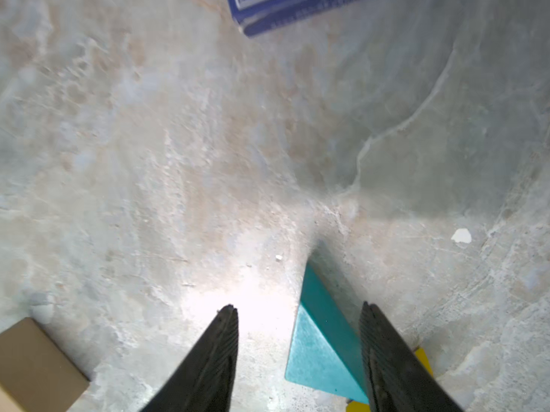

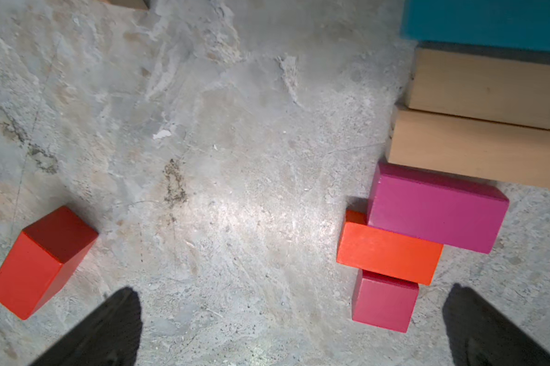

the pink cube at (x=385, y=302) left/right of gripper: Right
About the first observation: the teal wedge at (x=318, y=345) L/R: Right
